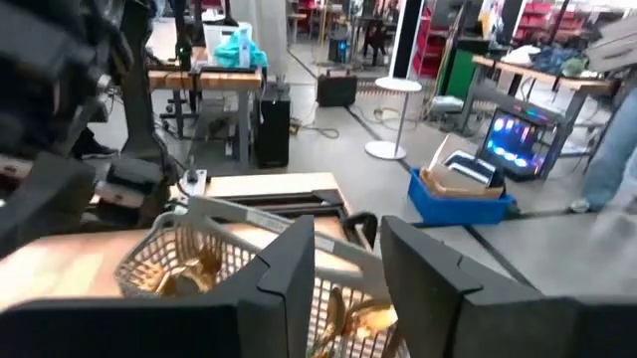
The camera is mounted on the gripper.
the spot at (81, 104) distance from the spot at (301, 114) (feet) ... 12
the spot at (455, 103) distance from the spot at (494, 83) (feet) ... 2
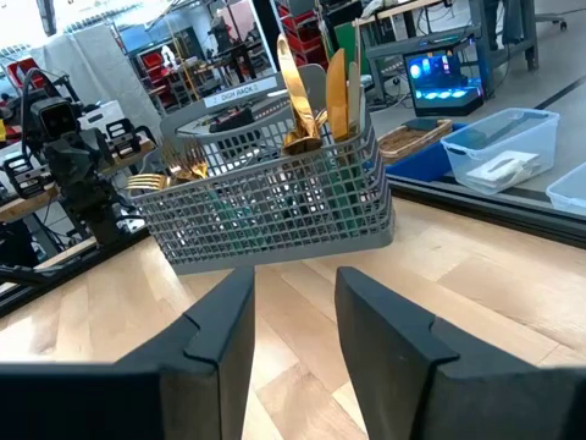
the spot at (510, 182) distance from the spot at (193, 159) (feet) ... 7
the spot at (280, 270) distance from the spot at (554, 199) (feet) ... 5
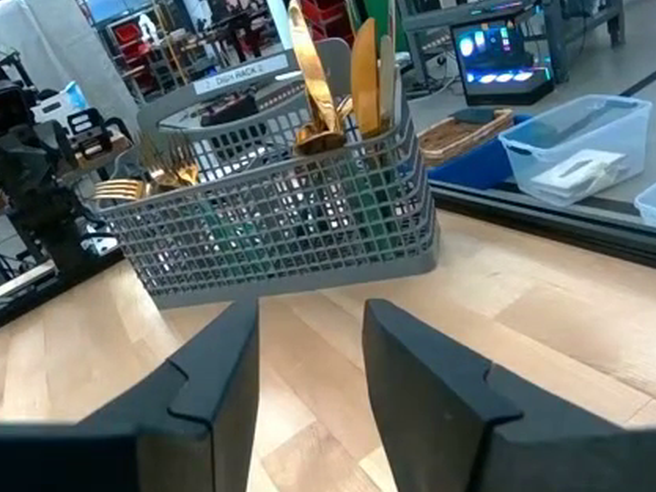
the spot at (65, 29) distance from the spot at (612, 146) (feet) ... 8
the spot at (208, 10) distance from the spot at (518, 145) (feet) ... 11
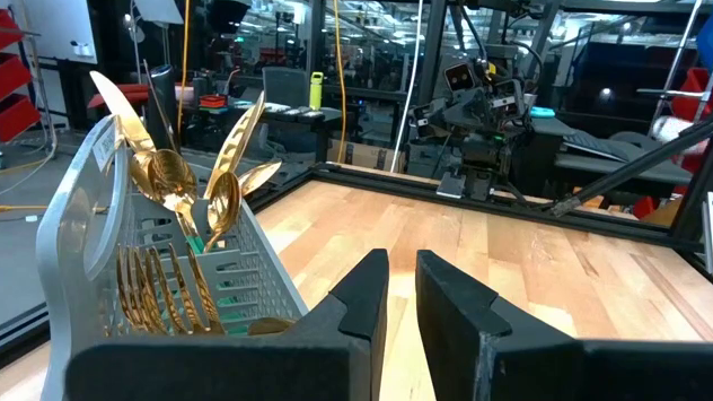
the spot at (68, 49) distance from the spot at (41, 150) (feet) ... 3
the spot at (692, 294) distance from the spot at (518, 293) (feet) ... 1
